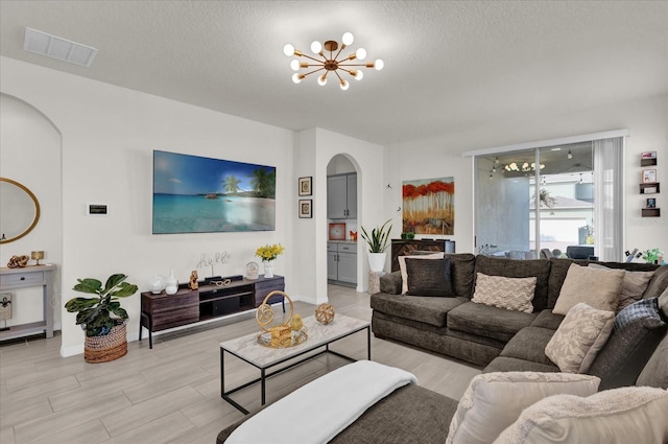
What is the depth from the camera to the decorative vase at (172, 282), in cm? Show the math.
Edges: (173, 269), (168, 294)
Actual size across the line of sight: about 27.6 cm
Apparent size = sqrt((173 - 168)^2 + (294 - 269)^2) = 25 px
Focal length: about 330 px
Depth = focal length * actual size / apparent size = 330 * 27.6 / 25 = 364.3 cm
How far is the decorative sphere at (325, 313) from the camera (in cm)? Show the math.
Edges: (324, 302), (324, 325)
Actual size across the line of sight: about 18.6 cm
Apparent size = 325 - 302 = 23 px
Depth = focal length * actual size / apparent size = 330 * 18.6 / 23 = 266.9 cm
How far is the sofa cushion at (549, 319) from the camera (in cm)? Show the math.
Edges: (536, 316), (558, 326)
Actual size across the line of sight: about 19.3 cm
Apparent size = sqrt((558 - 536)^2 + (326 - 316)^2) = 24 px
Depth = focal length * actual size / apparent size = 330 * 19.3 / 24 = 265.4 cm
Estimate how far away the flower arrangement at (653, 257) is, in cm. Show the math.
Edges: (641, 256), (663, 256)
Actual size across the line of sight: about 24.2 cm
Apparent size = 663 - 641 = 22 px
Depth = focal length * actual size / apparent size = 330 * 24.2 / 22 = 363.0 cm
